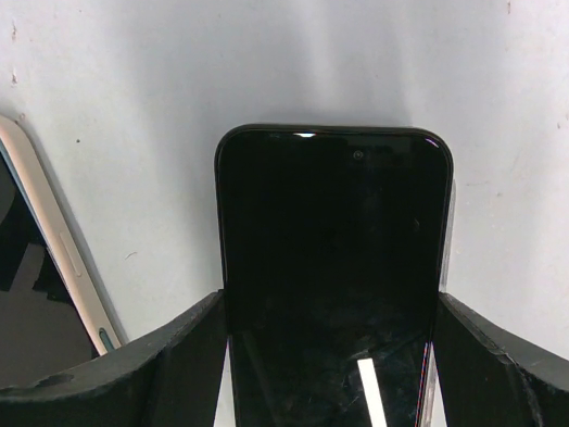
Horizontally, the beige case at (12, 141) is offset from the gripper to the left.
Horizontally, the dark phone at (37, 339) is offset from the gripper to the left.
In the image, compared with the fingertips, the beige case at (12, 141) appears higher.
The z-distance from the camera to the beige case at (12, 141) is 5.8 inches.
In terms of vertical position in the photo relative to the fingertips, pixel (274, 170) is further up.
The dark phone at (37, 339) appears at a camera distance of 6.6 inches.
